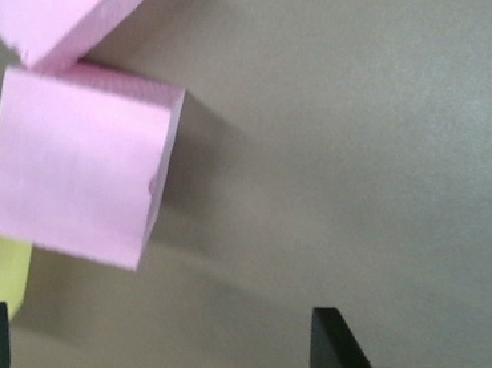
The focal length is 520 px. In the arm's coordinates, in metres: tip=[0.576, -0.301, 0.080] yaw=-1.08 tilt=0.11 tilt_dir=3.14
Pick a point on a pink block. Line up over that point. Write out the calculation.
Pink block: pixel (84, 165)
Where the gripper would land: (180, 234)
Gap right in the image ≈ -0.028 m
Gap up in the image ≈ 0.049 m
Image right, in the arm's axes = (cos(yaw), sin(yaw)) = (cos(-1.08), sin(-1.08)) = (0.471, -0.882)
Image up, in the arm's axes = (-sin(yaw), cos(yaw)) = (0.882, 0.471)
Move = gap right · image right + gap up · image up = -0.028 · (0.471, -0.882) + 0.049 · (0.882, 0.471) = (0.030, 0.048) m
Target = tip + move = (0.576, -0.301) + (0.030, 0.048) = (0.606, -0.253) m
Distance to move = √(0.030² + 0.048²) = 0.057 m
Already lined up (within 0.02 m)? 0.057 ≥ 0.02, so no
